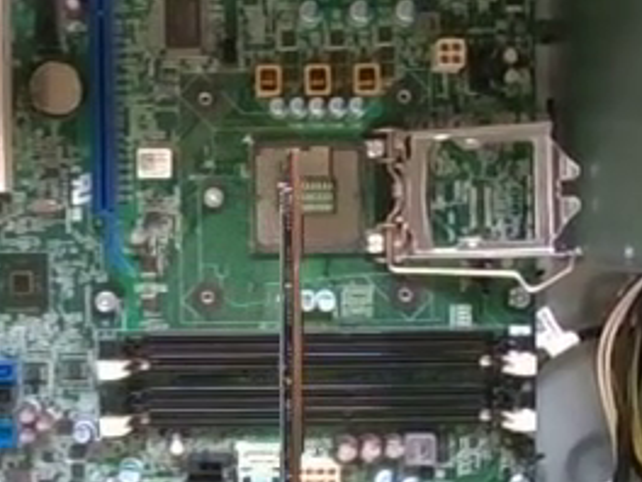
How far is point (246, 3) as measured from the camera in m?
0.363

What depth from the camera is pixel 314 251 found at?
36.2 centimetres

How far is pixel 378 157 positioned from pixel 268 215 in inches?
1.82

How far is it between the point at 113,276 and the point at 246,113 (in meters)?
0.080

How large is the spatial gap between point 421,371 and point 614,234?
0.294 feet

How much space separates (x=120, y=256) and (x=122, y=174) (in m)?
0.031

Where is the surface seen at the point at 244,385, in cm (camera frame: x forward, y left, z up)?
(36.0, 2.9, -5.5)

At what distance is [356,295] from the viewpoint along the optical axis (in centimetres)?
36.8

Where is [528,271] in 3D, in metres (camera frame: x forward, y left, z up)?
(0.364, -0.076, -0.011)

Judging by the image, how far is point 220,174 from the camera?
36.3cm

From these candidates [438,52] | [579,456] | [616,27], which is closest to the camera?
[616,27]

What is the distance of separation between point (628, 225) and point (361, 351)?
0.108 meters

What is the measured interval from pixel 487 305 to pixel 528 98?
0.259ft

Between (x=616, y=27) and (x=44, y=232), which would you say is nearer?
(x=616, y=27)

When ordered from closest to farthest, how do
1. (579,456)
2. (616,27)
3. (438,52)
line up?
(616,27) < (438,52) < (579,456)

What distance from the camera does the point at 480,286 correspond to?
1.211 ft

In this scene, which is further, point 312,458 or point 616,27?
point 312,458

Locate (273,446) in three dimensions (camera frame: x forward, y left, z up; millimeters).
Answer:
(363, 18, -78)

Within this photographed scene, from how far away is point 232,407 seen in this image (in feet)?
1.182

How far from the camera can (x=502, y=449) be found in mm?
374

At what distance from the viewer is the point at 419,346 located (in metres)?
0.366

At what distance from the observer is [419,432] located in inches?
14.48
